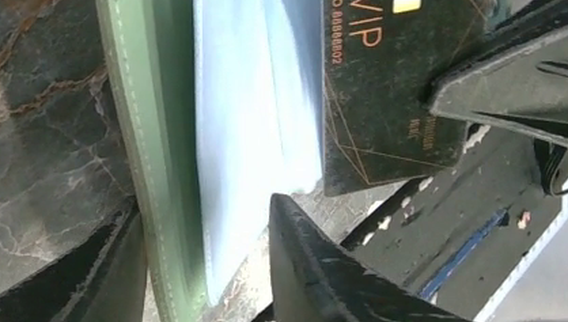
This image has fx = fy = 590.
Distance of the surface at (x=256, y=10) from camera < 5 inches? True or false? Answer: false
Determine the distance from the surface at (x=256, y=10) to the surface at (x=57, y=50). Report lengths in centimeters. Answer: My estimate is 6.0 centimeters.
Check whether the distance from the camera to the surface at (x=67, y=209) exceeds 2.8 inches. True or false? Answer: true
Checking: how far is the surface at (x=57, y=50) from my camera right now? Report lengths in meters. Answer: I'd estimate 0.139 meters.
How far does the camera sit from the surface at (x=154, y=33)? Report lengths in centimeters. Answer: Depth: 13.2 centimeters.
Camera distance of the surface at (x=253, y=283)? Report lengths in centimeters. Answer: Looks like 21.5 centimeters.
